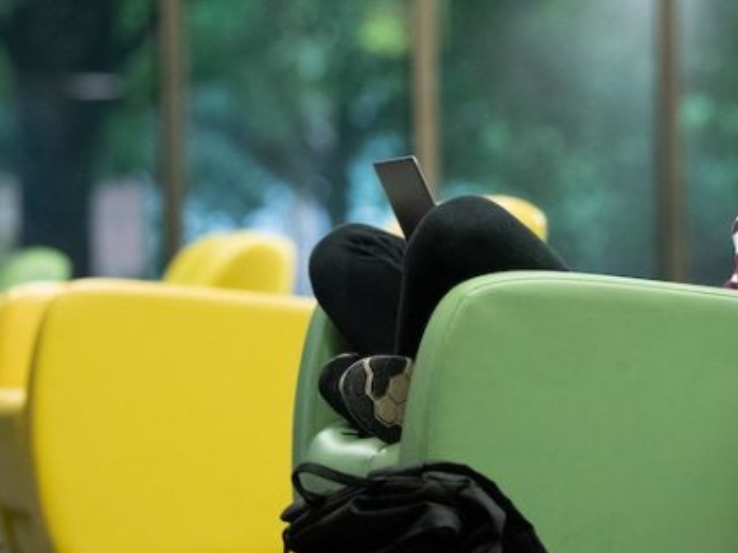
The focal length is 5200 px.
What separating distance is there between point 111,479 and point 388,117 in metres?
9.25

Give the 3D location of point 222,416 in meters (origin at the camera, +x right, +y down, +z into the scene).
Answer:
(-0.27, 0.26, 9.67)

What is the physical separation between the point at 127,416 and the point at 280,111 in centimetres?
905

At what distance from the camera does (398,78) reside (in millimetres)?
18769

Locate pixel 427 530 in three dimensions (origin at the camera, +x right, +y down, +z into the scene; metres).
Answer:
(0.06, 0.26, 5.31)

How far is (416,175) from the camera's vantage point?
21.5ft

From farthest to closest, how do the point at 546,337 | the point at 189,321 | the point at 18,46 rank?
the point at 18,46
the point at 189,321
the point at 546,337

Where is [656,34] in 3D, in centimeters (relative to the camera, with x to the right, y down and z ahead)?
(104, -88, 1888)

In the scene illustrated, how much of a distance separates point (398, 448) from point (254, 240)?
4959mm

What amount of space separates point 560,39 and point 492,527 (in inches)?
533

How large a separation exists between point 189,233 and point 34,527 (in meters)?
8.68

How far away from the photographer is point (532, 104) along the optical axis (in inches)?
743

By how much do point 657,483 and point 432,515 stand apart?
53cm

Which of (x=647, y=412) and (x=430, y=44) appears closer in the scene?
(x=647, y=412)

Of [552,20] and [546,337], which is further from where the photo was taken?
[552,20]

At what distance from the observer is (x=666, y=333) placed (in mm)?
5711

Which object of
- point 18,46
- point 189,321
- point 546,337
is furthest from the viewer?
point 18,46

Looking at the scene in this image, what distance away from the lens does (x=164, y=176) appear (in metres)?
18.6

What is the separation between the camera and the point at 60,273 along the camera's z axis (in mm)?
16803

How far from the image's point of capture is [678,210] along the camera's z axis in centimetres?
1885

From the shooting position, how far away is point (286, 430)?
9723mm

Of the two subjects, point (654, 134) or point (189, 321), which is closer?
point (189, 321)

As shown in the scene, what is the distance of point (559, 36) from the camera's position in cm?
1883
